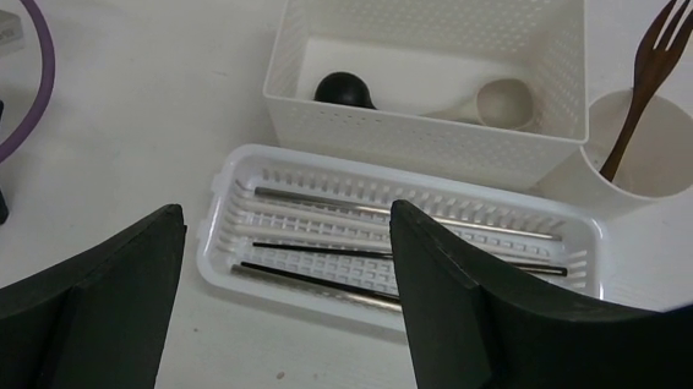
**Suppose the cream cup is slid to the right in the camera's view while the gripper stays still. Relative to the gripper, is the cream cup moving toward it or away from it?**
away from it

**Which way must the camera pan, left or right, for the cream cup to arrive at the middle of the frame?**
right

**If the camera pans steadily, which direction, right or left, keeps the white perforated basket seen at (216,239) in view the longest?**
left

